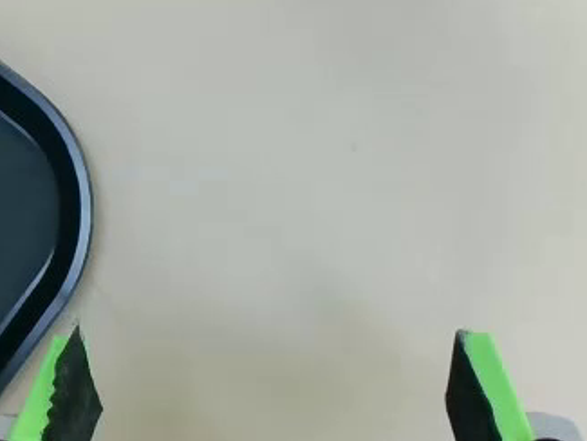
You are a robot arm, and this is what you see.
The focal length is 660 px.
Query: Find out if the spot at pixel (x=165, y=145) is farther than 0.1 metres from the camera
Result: yes
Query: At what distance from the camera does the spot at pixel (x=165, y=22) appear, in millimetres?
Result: 253 millimetres
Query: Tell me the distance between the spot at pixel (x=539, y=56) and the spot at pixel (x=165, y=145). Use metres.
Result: 0.173 metres
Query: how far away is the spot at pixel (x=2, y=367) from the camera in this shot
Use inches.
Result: 8.9 inches
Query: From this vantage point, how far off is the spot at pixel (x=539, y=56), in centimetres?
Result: 28.2 centimetres
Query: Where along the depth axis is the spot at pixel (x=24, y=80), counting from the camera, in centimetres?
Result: 23.0 centimetres
